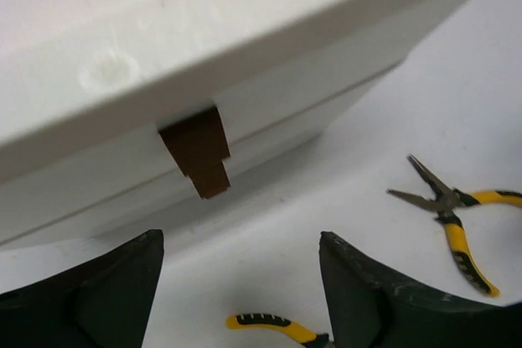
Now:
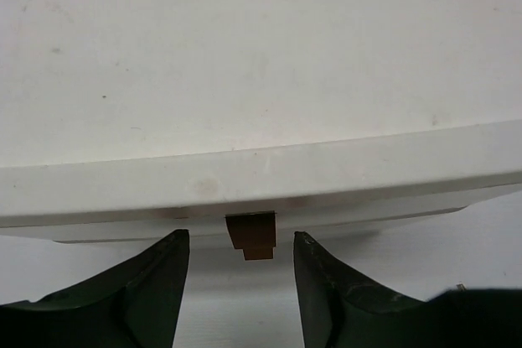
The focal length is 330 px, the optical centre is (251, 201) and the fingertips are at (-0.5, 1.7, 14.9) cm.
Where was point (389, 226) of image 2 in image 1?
[334, 116]
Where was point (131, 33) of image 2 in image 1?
out of view
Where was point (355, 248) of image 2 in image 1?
[304, 156]
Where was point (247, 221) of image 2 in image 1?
[186, 128]
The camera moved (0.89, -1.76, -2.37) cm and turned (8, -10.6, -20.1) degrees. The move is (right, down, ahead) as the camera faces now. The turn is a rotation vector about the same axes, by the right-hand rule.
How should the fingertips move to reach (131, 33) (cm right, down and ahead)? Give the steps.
In image 1: out of view, so can't triangulate
Depth by eye ≈ 13.1 cm
Right of the camera = (x − centre x) × depth / focal length = (131 − 251) × 13.1 / 330 = -4.8 cm
Down from the camera = (y − centre y) × depth / focal length = (33 − 201) × 13.1 / 330 = -6.7 cm
From the fingertips = (right, down, depth) − fingertips = (-4.8, -6.7, 13.1) − (-0.5, 1.7, 14.9) = (-4.3, -8.4, -1.8) cm
Is that point where the fingertips would close? no
